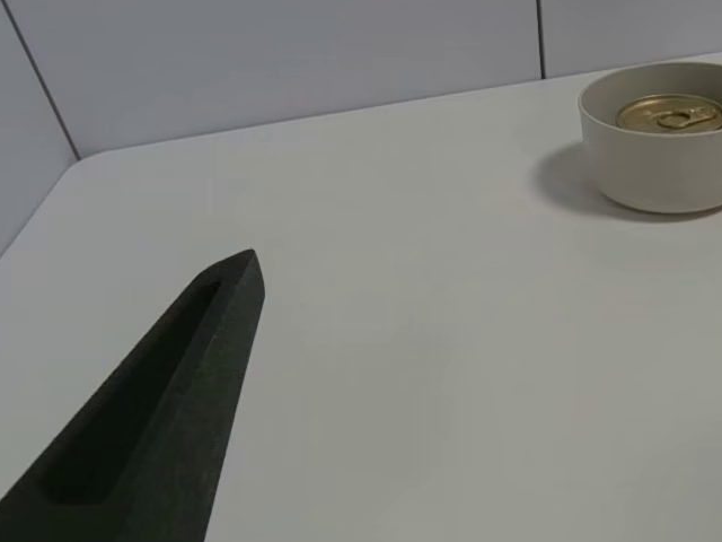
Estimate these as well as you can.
Comparing the bowl seen at x=677, y=172 with the can seen at x=671, y=111, the object at greater depth is the can.
Between the spot at pixel x=33, y=220 and the spot at pixel x=370, y=213, the one that lies farther from the camera is the spot at pixel x=33, y=220.
The range from the camera to the spot at pixel x=51, y=346 is 43.3 cm.
The depth of the spot at pixel x=146, y=95 minus the depth of the spot at pixel x=47, y=460 comes out to 56.6 cm.
The spot at pixel x=107, y=439 sits 8.6 cm from the camera.
